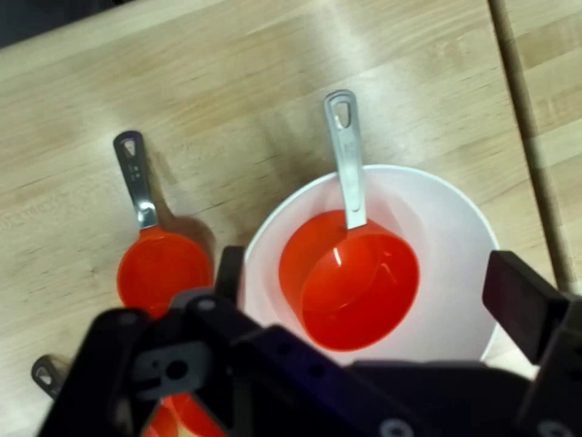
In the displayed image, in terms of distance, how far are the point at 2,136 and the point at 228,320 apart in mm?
281

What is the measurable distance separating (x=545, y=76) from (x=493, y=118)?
0.168 ft

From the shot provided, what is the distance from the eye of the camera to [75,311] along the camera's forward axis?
0.33 meters

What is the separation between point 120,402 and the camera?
0.08 meters

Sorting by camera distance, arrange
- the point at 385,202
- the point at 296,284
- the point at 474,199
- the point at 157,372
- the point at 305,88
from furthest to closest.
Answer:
the point at 474,199 > the point at 305,88 > the point at 385,202 > the point at 296,284 > the point at 157,372

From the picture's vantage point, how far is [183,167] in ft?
1.06

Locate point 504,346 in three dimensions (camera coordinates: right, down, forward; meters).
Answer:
(0.185, 0.111, 0.386)

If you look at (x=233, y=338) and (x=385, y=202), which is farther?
(x=385, y=202)

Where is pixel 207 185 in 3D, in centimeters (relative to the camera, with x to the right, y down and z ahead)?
(-6.2, -2.4, 32.8)

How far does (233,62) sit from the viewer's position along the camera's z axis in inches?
12.43

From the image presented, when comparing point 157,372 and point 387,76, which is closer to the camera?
point 157,372

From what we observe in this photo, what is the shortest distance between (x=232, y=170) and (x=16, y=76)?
0.16 m

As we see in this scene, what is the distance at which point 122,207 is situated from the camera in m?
0.32

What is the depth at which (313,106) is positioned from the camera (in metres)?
0.33

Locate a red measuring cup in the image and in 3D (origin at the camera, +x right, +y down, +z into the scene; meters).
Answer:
(359, 286), at (0.046, 0.045, 0.298)

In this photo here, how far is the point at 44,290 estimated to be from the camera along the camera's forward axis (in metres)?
0.33

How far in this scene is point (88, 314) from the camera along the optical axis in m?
0.33

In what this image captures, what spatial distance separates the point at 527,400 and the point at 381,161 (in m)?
0.28
